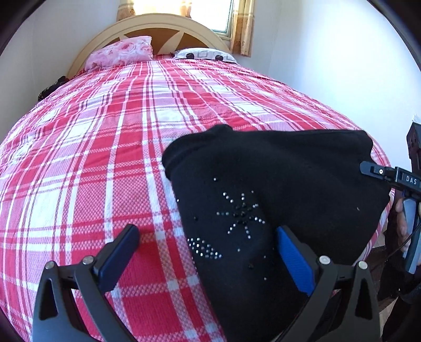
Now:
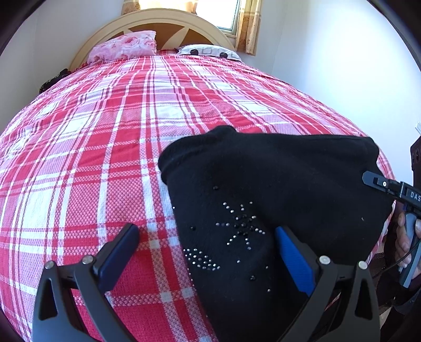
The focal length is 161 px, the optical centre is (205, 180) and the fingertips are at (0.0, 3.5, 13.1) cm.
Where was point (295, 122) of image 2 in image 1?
[290, 120]
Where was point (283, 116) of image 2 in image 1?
[278, 115]
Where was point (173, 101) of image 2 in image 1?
[172, 105]
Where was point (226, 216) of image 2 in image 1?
[225, 206]
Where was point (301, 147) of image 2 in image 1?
[295, 142]
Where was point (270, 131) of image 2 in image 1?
[266, 129]
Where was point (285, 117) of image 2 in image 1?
[280, 116]
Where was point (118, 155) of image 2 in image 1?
[122, 155]
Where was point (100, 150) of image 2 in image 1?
[104, 152]
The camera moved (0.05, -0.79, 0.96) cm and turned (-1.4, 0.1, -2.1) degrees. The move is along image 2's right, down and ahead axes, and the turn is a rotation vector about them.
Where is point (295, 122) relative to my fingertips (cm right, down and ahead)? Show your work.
In image 1: (290, 120)
Lens distortion: too large to triangulate
Depth by eye: about 23.9 cm
Right of the camera: about 15.9 cm
Down from the camera: about -10.2 cm
From the fingertips = (right, down, depth) - fingertips = (15.9, -10.2, 23.9) - (0.0, 3.5, 13.1) = (15.9, -13.7, 10.8) cm
Would the fingertips close on that exact spot? no
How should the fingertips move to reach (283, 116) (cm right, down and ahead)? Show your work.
In image 1: (278, 115)
Lens distortion: too large to triangulate
Depth by eye: about 25.2 cm
Right of the camera: about 14.2 cm
Down from the camera: about -11.5 cm
From the fingertips = (right, down, depth) - fingertips = (14.2, -11.5, 25.2) - (0.0, 3.5, 13.1) = (14.2, -15.0, 12.1) cm
Would the fingertips close on that exact spot? no
